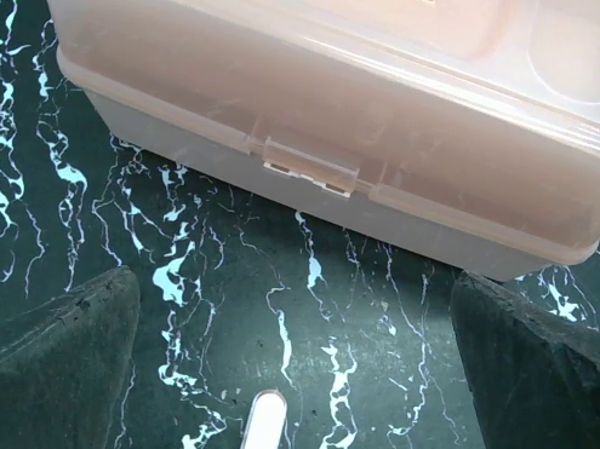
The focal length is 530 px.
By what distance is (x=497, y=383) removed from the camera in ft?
0.379

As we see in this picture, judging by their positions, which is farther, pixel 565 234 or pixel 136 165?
pixel 136 165

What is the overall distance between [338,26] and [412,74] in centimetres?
5.3

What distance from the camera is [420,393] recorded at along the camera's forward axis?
0.435 metres

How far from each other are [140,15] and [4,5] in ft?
1.058

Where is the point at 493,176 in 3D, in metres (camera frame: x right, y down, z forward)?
(0.123, -0.031, 0.332)

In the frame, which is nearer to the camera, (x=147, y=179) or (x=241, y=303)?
(x=241, y=303)

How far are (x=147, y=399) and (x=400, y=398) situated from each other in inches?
8.02

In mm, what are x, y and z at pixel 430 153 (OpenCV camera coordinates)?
(83, -46, 333)

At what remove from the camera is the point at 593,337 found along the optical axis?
9.8 cm

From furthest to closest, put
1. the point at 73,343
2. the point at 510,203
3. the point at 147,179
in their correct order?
the point at 147,179
the point at 510,203
the point at 73,343

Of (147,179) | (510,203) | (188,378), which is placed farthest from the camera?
(147,179)

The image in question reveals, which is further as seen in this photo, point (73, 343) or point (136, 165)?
point (136, 165)

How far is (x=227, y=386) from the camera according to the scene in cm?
42.3

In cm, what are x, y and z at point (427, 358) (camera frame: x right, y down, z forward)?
(10.8, 11.4, 44.7)

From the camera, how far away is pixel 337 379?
43.3 cm

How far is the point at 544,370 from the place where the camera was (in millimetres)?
92

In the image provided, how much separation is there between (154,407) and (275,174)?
0.675ft

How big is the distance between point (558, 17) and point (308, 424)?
34.1cm

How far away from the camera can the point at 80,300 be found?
11.3cm

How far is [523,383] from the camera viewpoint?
102 millimetres

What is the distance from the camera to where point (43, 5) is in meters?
0.551
